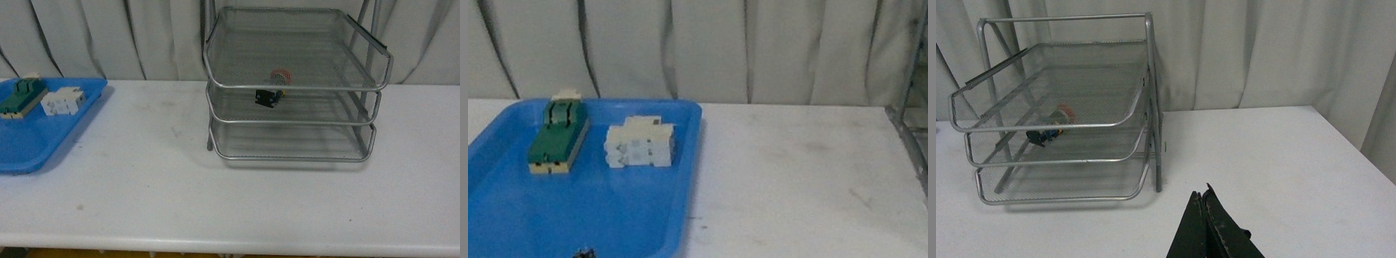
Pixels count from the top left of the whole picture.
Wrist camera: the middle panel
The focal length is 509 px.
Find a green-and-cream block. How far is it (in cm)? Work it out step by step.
Pixel: (559, 135)
Endpoints: (540, 129), (581, 144)
Apparent size = sqrt((581 - 540)^2 + (144 - 129)^2) = 44 px
Real size: about 5.3 cm
Distance = focal length * real size / apparent size = 509 * 5.3 / 44 = 61.3 cm
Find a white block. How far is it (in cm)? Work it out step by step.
Pixel: (640, 144)
Endpoints: (606, 142), (673, 142)
Apparent size = 673 - 606 = 67 px
Real size: about 7.8 cm
Distance = focal length * real size / apparent size = 509 * 7.8 / 67 = 59.3 cm
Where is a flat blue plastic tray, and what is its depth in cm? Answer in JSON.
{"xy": [484, 221], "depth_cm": 52.6}
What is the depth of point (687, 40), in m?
0.693
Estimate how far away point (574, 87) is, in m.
0.747
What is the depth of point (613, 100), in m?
0.709
